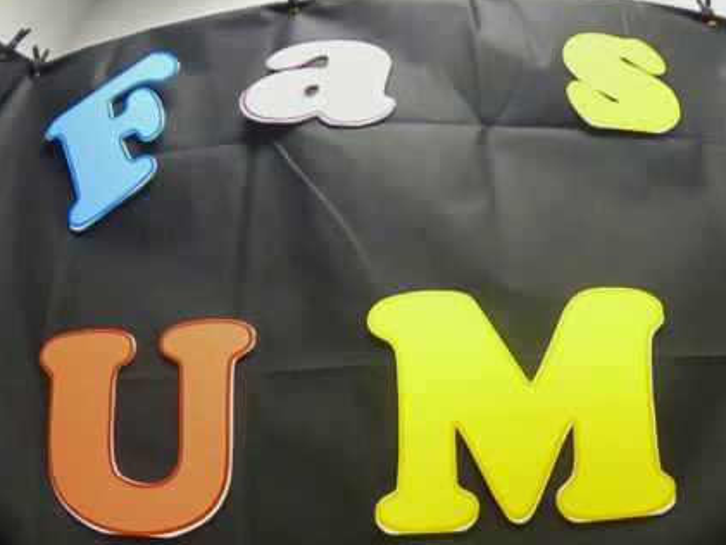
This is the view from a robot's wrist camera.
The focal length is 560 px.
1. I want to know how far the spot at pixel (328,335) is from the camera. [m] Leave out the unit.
0.643
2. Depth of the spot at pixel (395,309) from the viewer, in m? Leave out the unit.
0.633
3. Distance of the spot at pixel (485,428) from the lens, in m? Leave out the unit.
0.561
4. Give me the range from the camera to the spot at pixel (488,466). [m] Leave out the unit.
0.543
